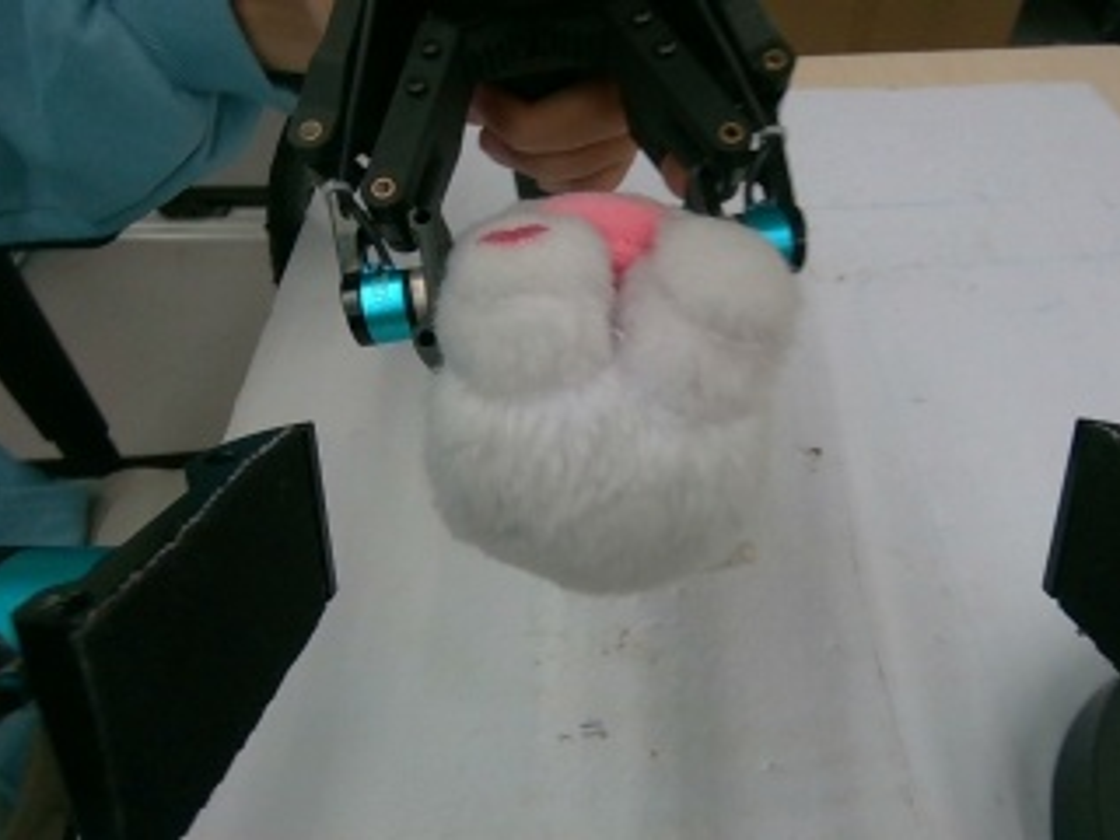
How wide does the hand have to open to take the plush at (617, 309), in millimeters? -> Around 40 millimeters, I'd say.
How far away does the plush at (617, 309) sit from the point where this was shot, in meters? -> About 0.091 meters from the camera.
